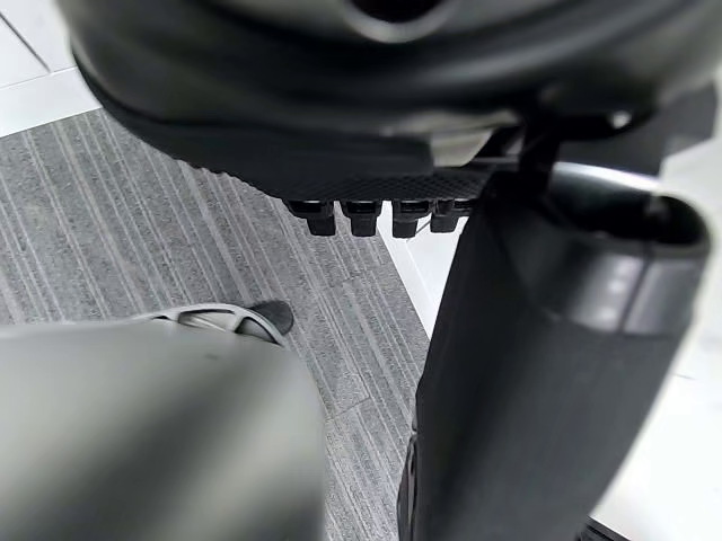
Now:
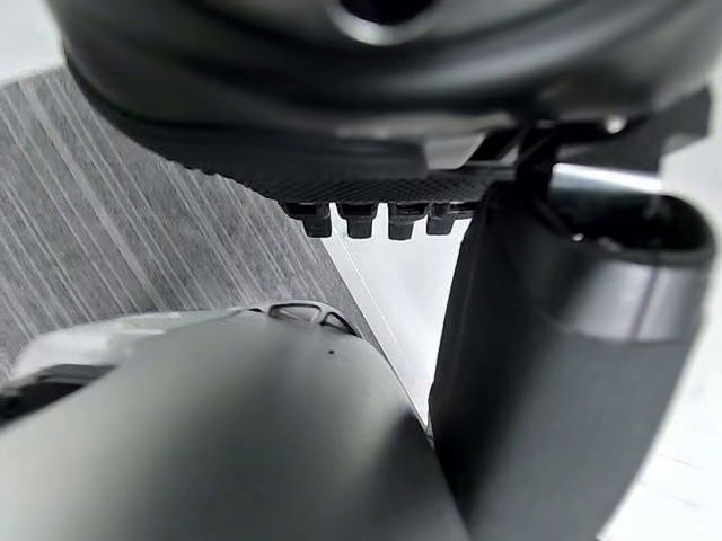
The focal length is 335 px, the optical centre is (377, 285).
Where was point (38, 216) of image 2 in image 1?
[154, 207]
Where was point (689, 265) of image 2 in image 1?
on the gripper
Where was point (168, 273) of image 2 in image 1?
[252, 264]
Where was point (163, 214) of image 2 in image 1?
[253, 213]
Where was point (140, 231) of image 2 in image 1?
[233, 226]
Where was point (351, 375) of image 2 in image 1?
hidden
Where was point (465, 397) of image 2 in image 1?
on the gripper
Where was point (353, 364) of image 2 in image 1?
hidden
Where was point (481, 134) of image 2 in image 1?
on the gripper
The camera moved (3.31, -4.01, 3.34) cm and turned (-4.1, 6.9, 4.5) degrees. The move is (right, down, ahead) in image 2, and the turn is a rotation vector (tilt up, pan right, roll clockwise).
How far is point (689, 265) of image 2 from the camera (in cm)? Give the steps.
In image 1: it moves with the camera, so can't triangulate
Estimated depth ≈ 4.0 cm
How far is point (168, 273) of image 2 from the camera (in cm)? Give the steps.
In image 1: (252, 264)
Lens distortion: small
Corrected for the turn = (252, 264) rotated by (4.1, -6.9, -4.5) degrees = (200, 250)
Parallax in x = 200 - 168 = 32 px
Pixels from centre = 200 - 377 = -177 px
Depth = (focal length · move right - pixels from centre · move ahead) / parallax = (335 · 3.31 - (-177) · 3.34) / 32 = (1108.85 - (-591.18)) / 32 = 1700.03 / 32 = 53.1 cm
